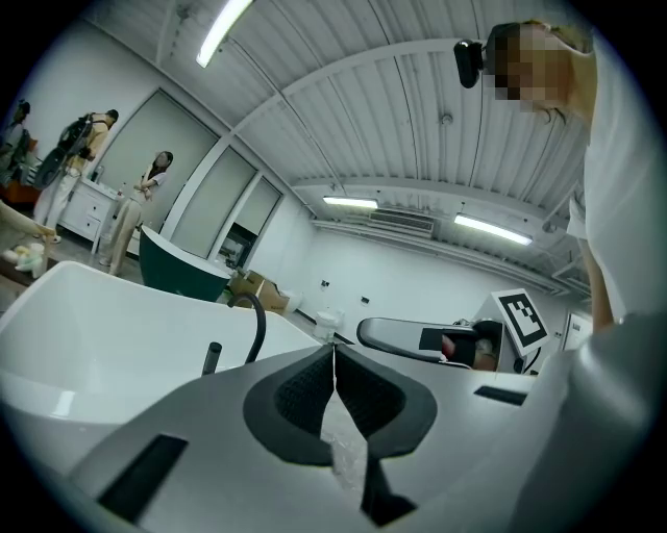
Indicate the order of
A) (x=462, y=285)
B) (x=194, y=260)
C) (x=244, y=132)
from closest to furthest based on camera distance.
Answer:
(x=194, y=260), (x=244, y=132), (x=462, y=285)

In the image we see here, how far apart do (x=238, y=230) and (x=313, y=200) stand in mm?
2038

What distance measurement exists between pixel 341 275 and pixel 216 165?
12.002 ft

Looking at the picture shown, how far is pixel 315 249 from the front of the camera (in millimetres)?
4593

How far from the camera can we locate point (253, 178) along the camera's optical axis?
290.7 cm

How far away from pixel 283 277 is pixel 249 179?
2613 millimetres

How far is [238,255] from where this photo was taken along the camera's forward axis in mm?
3426

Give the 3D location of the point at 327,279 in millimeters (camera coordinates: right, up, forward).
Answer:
(-161, -320, 4115)

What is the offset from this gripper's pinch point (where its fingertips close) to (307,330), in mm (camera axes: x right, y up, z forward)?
(-554, -1283, 3054)

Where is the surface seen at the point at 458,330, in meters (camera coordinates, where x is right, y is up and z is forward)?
(0.108, -0.055, 0.110)

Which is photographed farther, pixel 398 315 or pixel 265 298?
pixel 398 315

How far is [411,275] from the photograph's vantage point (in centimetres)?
323.9

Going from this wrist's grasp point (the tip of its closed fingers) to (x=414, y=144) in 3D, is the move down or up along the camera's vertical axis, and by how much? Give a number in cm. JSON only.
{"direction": "up", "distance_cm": 156.4}

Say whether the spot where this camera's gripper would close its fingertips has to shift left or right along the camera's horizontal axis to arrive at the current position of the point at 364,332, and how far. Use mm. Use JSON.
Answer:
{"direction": "right", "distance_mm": 22}

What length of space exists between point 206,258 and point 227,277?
1379 mm

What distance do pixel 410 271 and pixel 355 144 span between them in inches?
105.42

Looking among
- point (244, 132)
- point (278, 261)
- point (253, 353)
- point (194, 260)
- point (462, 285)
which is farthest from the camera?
point (278, 261)

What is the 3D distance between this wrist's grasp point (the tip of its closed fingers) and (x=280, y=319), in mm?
1359

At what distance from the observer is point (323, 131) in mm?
1871

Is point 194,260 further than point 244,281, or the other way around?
point 244,281

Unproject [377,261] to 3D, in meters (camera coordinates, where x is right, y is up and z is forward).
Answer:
(1.045, 0.133, 3.664)

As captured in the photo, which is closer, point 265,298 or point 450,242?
point 265,298

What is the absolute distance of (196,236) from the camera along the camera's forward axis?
2.40 metres

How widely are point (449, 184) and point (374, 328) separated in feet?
8.37

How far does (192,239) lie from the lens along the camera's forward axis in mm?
2352

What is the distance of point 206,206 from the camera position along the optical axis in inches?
94.22

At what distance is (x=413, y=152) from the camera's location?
1.64 m
